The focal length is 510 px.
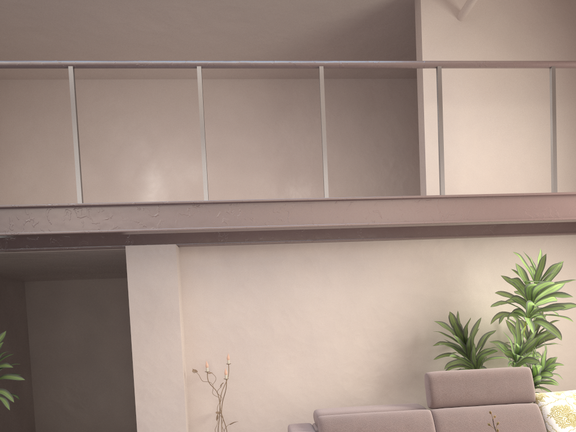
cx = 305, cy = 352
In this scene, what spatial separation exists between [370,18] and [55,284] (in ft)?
15.7

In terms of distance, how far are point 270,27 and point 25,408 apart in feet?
17.0

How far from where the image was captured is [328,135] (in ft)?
20.3

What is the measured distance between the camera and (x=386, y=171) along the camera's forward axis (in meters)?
6.26

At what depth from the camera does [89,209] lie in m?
3.56

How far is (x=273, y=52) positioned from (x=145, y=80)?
1.59 metres

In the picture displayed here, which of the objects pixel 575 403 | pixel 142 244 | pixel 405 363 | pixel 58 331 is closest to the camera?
pixel 575 403

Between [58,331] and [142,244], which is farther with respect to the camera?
[58,331]

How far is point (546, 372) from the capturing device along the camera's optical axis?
4026mm

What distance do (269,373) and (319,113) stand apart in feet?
11.6

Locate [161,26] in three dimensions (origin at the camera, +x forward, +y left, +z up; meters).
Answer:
(4.92, 1.39, 3.15)

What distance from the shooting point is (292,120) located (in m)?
6.13

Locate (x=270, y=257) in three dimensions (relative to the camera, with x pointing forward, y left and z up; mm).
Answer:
(4392, 301, 813)

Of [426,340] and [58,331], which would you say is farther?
[58,331]

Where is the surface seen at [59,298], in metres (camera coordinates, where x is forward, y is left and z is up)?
(6.56, 3.16, 0.69)

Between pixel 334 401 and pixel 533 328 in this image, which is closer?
pixel 533 328

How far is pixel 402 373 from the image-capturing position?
4.55 meters

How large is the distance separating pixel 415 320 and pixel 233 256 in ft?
5.55

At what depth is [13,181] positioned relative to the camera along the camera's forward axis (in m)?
5.88

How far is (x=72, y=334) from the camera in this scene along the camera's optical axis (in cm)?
660

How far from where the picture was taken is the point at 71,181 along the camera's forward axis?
5.94 m

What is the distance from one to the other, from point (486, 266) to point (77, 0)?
14.2ft

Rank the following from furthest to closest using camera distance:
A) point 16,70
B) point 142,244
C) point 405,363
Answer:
point 16,70
point 405,363
point 142,244
